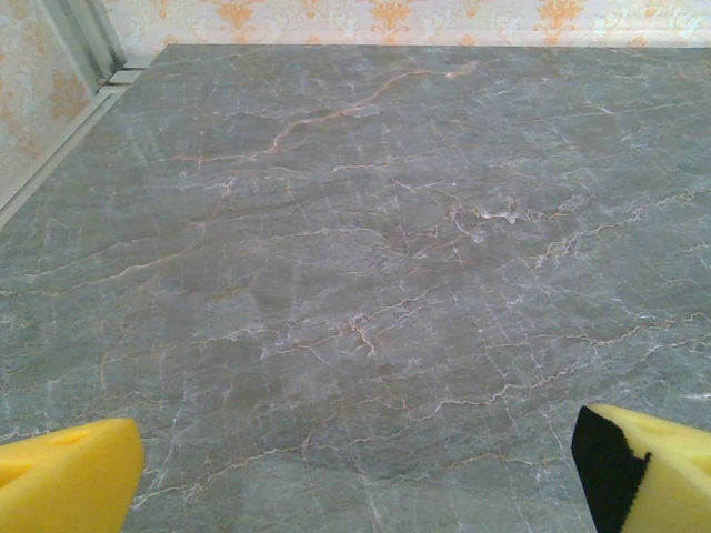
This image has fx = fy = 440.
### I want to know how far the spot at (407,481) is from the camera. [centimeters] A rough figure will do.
It's about 16 cm away.

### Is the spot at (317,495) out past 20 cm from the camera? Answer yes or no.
no

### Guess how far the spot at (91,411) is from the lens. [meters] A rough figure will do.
The spot at (91,411) sits about 0.18 m away.

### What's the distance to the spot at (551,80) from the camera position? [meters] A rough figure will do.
Close to 0.34 m.

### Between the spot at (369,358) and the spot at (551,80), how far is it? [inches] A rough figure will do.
The distance is about 11 in.

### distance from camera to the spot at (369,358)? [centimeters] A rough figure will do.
Maybe 19 cm.

